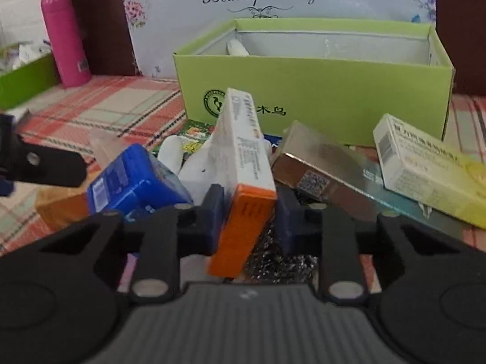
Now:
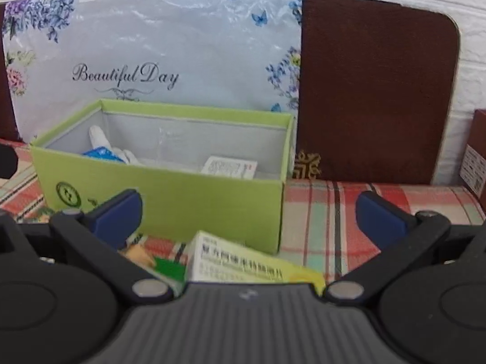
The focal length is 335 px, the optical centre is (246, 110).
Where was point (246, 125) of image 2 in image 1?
[389, 36]
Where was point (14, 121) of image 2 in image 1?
[132, 55]
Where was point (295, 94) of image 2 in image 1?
[433, 6]
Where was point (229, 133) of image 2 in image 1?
[372, 45]
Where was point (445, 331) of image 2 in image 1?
on the gripper
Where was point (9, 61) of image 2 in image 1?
out of view
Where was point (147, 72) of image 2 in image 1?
out of view
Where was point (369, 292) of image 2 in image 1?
on the gripper
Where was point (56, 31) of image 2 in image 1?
out of view
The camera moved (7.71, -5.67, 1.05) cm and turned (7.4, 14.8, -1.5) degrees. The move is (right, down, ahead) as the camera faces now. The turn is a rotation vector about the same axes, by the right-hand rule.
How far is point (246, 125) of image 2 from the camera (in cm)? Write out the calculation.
Same point in image 1: (389, 36)
Lens distortion: too large to triangulate
Depth ≈ 42.7 cm
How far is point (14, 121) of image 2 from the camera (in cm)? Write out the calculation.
Same point in image 1: (132, 55)
Lens distortion: too large to triangulate
Depth ≈ 50.6 cm
